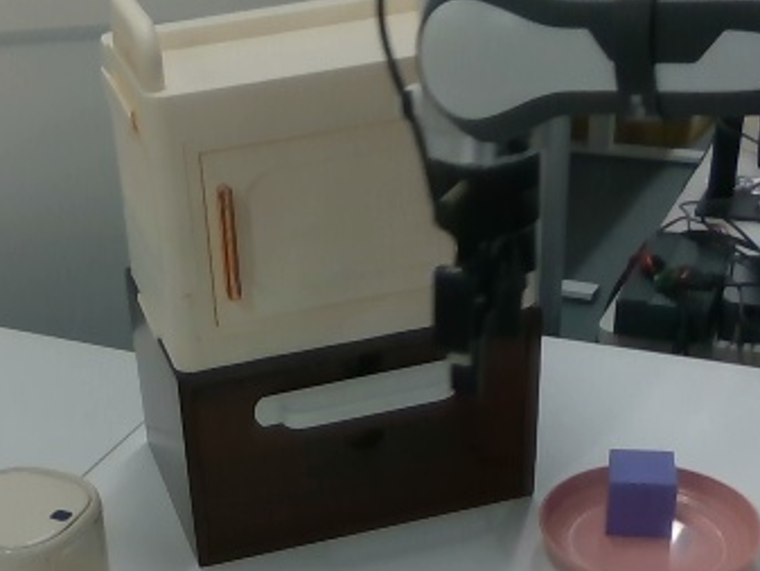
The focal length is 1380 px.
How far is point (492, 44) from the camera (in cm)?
74.7
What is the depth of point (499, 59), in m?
0.749
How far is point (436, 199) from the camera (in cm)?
96.2
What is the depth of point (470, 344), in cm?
95.5
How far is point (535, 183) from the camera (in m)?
0.942
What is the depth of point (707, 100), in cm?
69.2
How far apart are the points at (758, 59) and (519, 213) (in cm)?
28.2
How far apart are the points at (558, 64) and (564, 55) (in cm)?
0.6
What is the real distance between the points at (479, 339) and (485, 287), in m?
0.037
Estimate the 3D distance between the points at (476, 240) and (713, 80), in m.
0.277
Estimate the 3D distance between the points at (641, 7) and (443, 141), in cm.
23.4
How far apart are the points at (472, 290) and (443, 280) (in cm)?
2.1
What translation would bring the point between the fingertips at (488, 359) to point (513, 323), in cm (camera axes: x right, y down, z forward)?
2.4, -3.0, 2.4
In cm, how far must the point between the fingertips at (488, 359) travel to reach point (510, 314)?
4.7
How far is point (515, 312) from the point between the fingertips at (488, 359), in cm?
4.8
